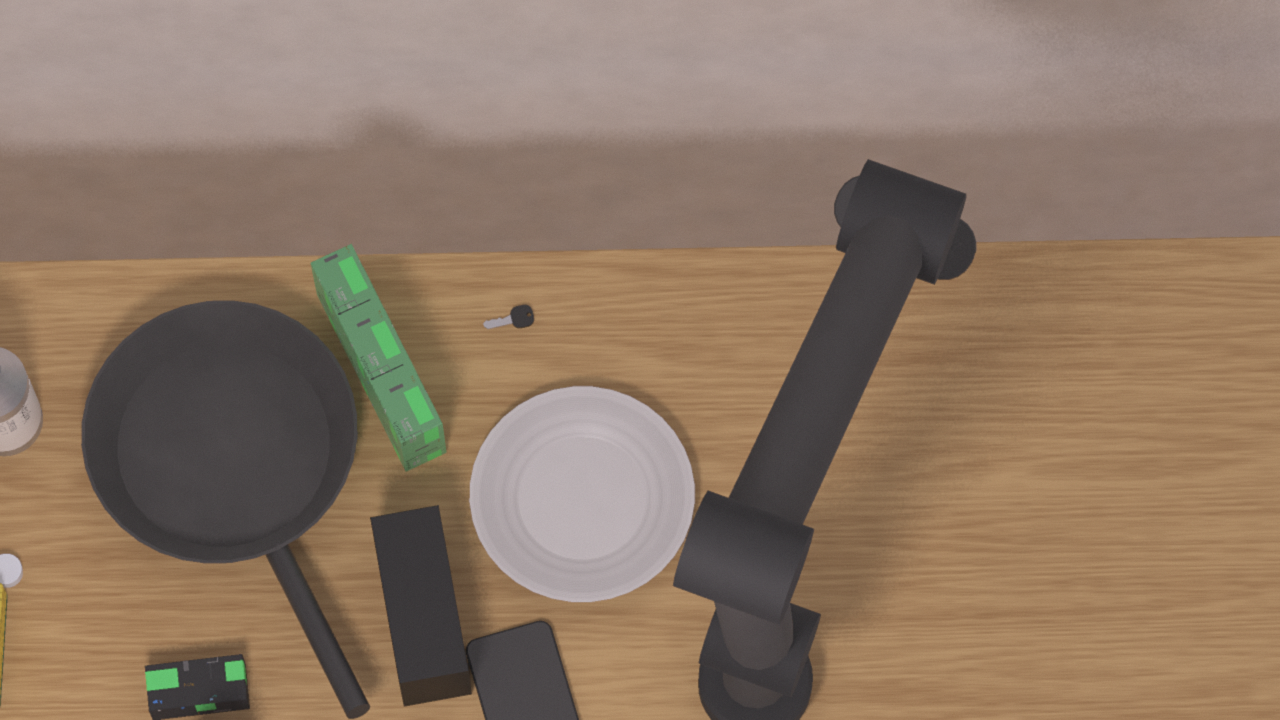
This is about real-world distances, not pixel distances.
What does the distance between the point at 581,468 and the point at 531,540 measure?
79 mm

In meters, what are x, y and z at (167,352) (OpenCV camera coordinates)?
(-0.416, -0.007, 3.874)

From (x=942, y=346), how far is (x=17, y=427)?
0.81m

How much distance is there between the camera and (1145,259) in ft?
12.85

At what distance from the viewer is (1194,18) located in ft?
12.86

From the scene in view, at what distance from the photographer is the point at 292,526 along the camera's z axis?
381.7 cm

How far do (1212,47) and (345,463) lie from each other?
0.88 metres

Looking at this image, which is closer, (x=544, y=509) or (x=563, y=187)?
(x=544, y=509)

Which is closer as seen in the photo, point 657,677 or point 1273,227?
point 657,677

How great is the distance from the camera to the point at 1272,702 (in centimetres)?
378.7

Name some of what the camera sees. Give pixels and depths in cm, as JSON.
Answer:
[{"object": "box", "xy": [421, 606], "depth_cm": 372.6}, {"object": "key", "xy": [514, 318], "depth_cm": 389.3}]

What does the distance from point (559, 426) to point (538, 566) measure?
0.13 m

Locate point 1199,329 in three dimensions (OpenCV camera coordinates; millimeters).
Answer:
(495, -27, 3894)

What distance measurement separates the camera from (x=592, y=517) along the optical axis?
12.580 ft

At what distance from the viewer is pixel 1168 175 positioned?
14.088 ft

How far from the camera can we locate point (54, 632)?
3.81m

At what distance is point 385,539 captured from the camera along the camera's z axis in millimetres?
3745
